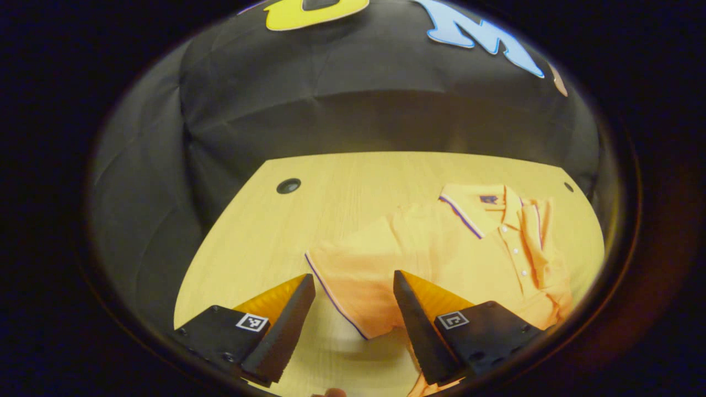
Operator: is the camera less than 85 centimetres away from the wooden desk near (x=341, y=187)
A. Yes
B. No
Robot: A
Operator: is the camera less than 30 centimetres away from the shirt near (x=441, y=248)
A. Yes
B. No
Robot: A
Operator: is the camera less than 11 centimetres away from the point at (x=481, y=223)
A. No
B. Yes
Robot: A
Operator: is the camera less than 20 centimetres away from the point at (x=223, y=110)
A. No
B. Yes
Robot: A
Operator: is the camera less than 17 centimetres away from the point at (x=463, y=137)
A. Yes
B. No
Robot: B
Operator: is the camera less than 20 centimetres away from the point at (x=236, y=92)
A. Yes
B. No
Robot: B
